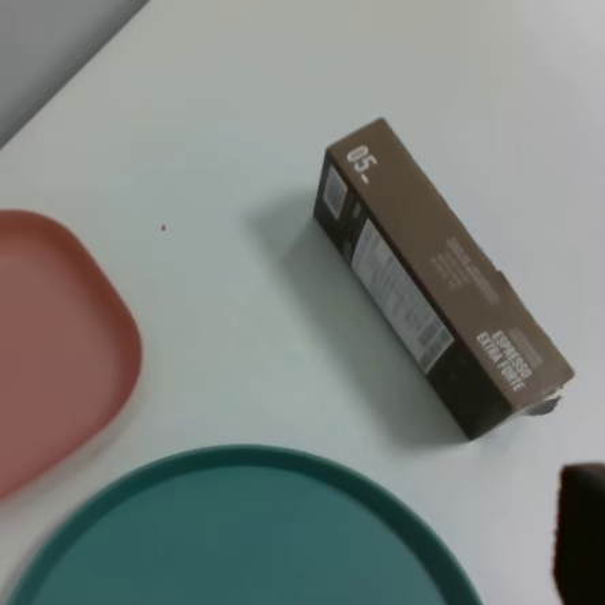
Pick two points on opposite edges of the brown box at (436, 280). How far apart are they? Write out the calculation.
Physical span ≈ 5.8 cm
Opposite edges: (386, 317), (480, 250)
Span in pixels = √((480 - 386)² + (317 - 250)²) = 115 px
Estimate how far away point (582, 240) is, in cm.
45.1
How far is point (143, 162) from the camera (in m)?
0.452
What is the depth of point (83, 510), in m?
0.357
